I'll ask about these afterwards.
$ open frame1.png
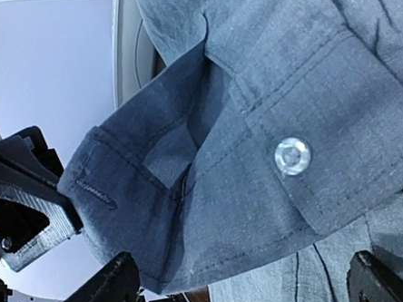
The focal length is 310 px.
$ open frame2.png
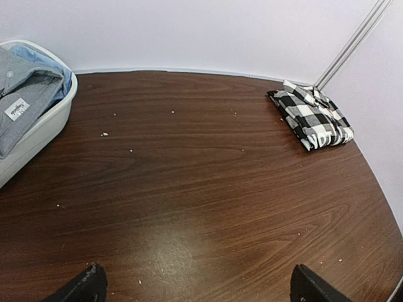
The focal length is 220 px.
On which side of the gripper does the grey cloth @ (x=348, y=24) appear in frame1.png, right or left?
right

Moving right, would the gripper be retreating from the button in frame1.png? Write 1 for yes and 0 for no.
0

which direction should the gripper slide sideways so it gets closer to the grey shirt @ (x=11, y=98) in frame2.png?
left

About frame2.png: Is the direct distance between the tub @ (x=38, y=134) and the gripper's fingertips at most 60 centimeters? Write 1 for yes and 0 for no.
1

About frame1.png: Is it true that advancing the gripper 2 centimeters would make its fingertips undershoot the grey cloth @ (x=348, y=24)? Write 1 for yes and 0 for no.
1

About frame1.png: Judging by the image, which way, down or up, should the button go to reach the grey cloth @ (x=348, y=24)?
up

